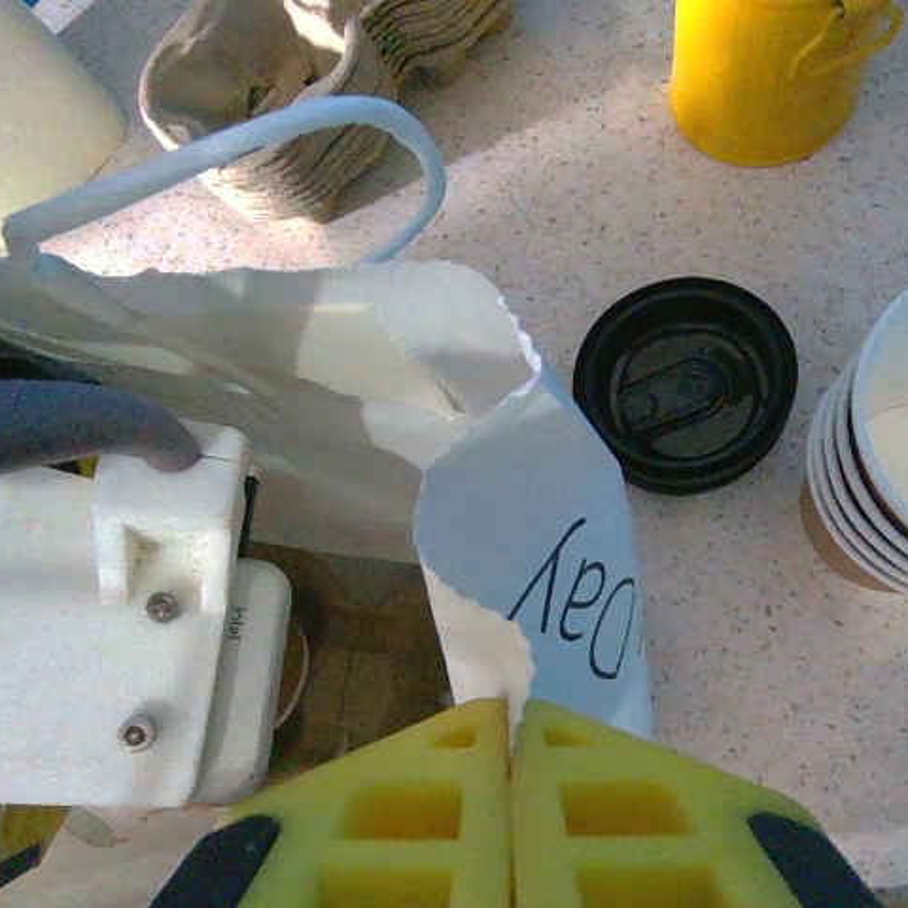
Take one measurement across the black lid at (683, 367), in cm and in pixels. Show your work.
Physical size ≈ 9.0 cm
Endpoints: (635, 291), (748, 470)
Size in pixels = √((748 − 635)² + (470 − 291)²) = 212 px
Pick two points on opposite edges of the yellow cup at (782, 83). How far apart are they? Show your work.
Physical size ≈ 8.4 cm
Endpoints: (672, 83), (859, 83)
Size in pixels = 859 − 672 = 187 px
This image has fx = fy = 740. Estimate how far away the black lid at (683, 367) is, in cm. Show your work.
Distance from the camera = focal length × physical size ÷ size in pixels = 740 × 9.0 ÷ 212 = 31.4 cm
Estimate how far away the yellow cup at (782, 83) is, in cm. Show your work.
Distance from the camera = focal length × physical size ÷ size in pixels = 740 × 8.4 ÷ 187 = 33.2 cm
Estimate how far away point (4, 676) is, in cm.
11.5
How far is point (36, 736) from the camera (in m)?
0.114
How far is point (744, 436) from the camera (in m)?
0.293
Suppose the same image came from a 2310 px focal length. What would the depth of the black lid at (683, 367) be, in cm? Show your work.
Distance from the camera = focal length × physical size ÷ size in pixels = 2310 × 9.0 ÷ 212 = 98.1 cm
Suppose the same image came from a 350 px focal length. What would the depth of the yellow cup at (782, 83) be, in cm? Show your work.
Distance from the camera = focal length × physical size ÷ size in pixels = 350 × 8.4 ÷ 187 = 15.7 cm
